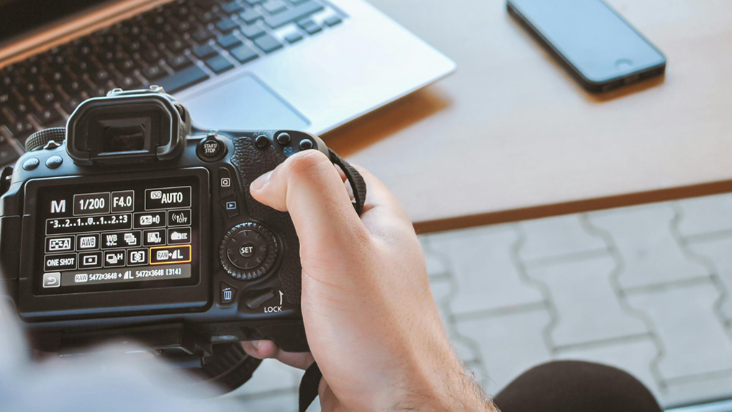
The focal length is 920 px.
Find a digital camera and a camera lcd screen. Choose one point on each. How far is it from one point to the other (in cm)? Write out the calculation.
Digital camera: at (152, 235), depth: about 38.6 cm
Camera lcd screen: at (118, 235), depth: about 38.7 cm
Difference in the image plane: about 1.5 cm
Depth difference = 38.7 - 38.6 = 0.1 cm
Distance = sqrt(difference in the image plane^2 + depth difference^2) = sqrt(1.5^2 + 0.1^2) = 1.5 cm
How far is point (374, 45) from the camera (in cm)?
50.6
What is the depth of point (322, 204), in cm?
36.2
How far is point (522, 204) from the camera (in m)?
0.431
